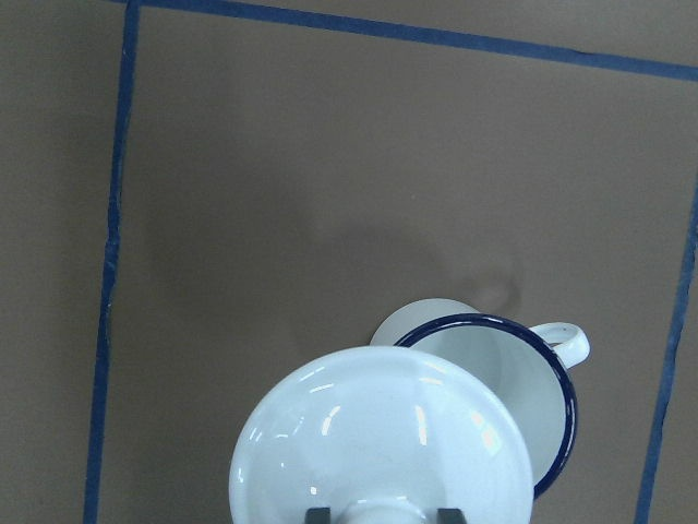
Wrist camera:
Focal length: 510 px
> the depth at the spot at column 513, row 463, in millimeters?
177 millimeters
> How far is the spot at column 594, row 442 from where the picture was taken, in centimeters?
36.5 centimeters
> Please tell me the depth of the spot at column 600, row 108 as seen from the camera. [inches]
13.6 inches
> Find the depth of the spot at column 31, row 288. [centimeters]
34.9 centimeters
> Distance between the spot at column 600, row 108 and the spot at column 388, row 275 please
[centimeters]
18.4 centimeters
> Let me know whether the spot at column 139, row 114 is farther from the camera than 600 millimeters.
no
